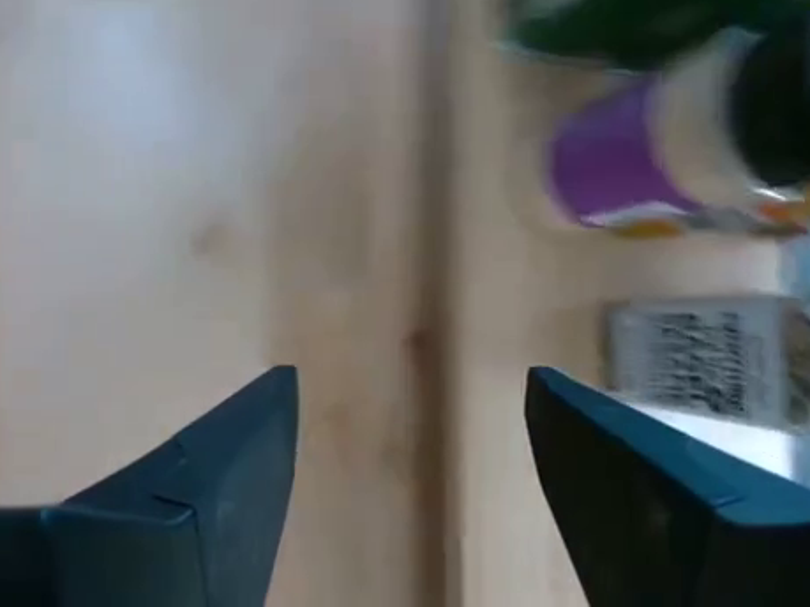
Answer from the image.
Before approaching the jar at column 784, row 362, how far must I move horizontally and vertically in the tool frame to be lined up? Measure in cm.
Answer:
It's 11.6 centimeters to the right and 2.3 centimeters down.
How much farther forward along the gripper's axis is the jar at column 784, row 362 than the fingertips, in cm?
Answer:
Approximately 5.6 centimeters.
